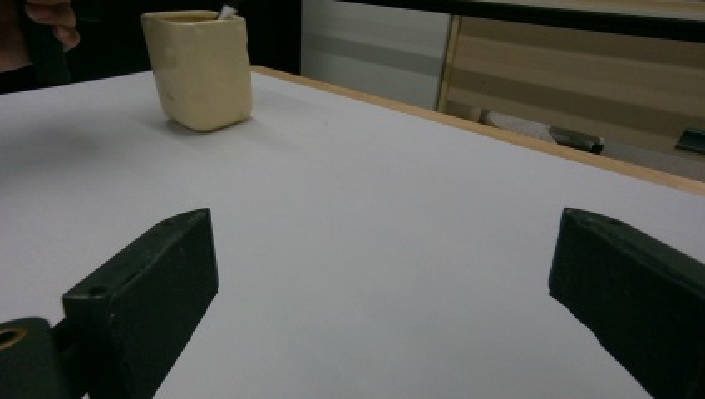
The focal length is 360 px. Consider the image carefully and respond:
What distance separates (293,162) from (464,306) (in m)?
0.209

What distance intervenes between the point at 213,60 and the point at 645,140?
55.66 inches

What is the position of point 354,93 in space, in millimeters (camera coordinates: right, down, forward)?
(5, -162, 557)

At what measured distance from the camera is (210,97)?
37.3 centimetres

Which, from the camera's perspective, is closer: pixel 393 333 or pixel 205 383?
pixel 205 383

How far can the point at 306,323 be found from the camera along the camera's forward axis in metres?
0.190

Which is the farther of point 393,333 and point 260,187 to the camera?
point 260,187

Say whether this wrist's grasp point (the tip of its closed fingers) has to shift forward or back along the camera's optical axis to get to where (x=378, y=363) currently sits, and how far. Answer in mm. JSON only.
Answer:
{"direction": "forward", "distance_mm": 60}

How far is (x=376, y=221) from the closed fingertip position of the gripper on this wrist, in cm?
15.7

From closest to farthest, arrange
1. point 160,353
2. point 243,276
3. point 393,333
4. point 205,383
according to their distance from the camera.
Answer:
point 160,353, point 205,383, point 393,333, point 243,276

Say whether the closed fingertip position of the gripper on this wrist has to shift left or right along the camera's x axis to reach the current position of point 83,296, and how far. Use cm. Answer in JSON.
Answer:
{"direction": "left", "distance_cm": 5.1}

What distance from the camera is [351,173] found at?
330 mm

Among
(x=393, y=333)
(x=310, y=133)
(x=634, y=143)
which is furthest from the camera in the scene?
(x=634, y=143)

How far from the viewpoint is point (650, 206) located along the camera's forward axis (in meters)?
0.303

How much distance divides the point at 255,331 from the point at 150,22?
314 millimetres

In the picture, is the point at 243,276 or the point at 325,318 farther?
the point at 243,276

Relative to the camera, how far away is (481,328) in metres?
0.193

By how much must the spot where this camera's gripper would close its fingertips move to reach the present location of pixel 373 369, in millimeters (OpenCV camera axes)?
(1, 74, 57)

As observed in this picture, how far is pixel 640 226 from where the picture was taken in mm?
278

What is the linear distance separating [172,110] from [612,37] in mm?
1327

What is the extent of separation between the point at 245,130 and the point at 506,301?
0.318 m

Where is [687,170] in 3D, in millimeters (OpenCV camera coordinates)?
(1219, -104, 1304)

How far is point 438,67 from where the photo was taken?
1474 millimetres

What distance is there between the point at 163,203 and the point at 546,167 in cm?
35.0

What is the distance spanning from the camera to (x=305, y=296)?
0.206m

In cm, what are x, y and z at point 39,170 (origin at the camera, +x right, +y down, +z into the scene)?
(-27.1, -2.5, 31.0)

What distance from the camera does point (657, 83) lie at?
3.667 ft
